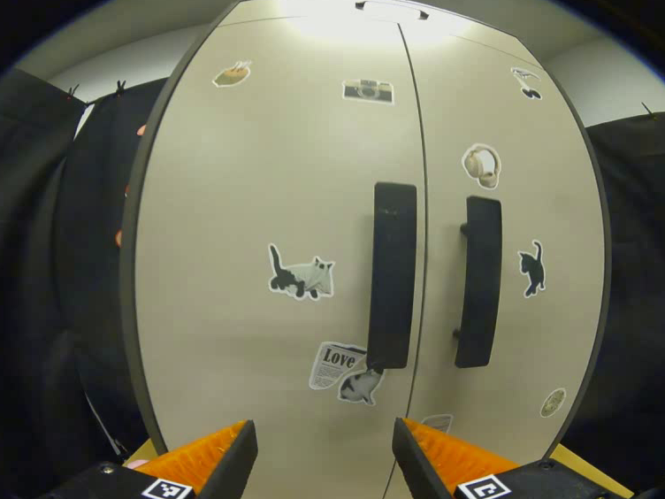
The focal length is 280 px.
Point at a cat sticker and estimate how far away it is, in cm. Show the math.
Position in the image: (303, 280)
Edges: (271, 267), (333, 285)
Span in the image = sqrt((333 - 271)**2 + (285 - 267)**2) = 65 px
True span ~ 5.1 cm
Distance from the camera = focal length * true span / span in the image = 280 * 5.1 / 65 = 22.0 cm
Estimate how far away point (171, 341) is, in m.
0.221
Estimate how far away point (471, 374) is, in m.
0.244
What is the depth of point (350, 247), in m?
0.220
